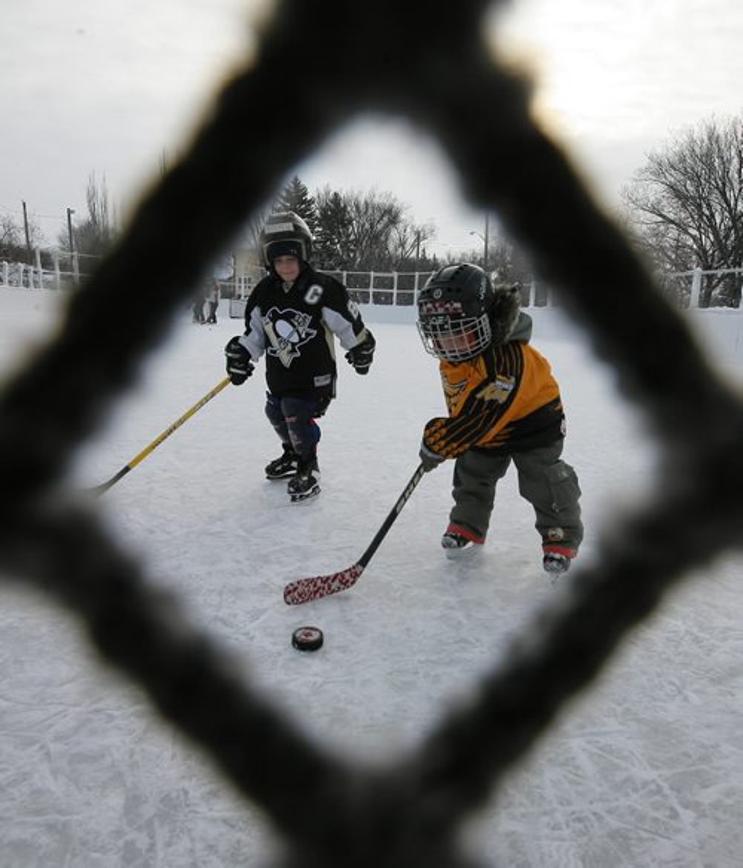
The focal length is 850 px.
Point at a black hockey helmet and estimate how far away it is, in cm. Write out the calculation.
Pixel: (456, 312)
Edges: (449, 360), (462, 263)
Span in pixels = sqrt((462 - 449)^2 + (360 - 263)^2) = 98 px
Physical span ≈ 29.3 cm
Depth = focal length * physical span / span in pixels = 850 * 29.3 / 98 = 254.1 cm
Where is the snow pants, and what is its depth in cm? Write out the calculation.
Pixel: (532, 488)
Edges: (453, 477), (578, 504)
Span in pixels = sqrt((578 - 453)^2 + (504 - 477)^2) = 128 px
Physical span ≈ 41.4 cm
Depth = focal length * physical span / span in pixels = 850 * 41.4 / 128 = 274.9 cm
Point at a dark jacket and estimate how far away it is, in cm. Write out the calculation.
Pixel: (300, 330)
Edges: (296, 394), (305, 266)
Span in pixels = sqrt((305 - 296)^2 + (394 - 266)^2) = 128 px
Physical span ≈ 52.5 cm
Depth = focal length * physical span / span in pixels = 850 * 52.5 / 128 = 348.6 cm
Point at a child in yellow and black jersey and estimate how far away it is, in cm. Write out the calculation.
Pixel: (495, 412)
Edges: (453, 266), (546, 569)
Span in pixels = sqrt((546 - 453)^2 + (569 - 266)^2) = 317 px
Physical span ≈ 99.8 cm
Depth = focal length * physical span / span in pixels = 850 * 99.8 / 317 = 267.6 cm
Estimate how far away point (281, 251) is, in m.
3.32
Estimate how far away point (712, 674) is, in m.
2.16
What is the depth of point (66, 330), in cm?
288.6
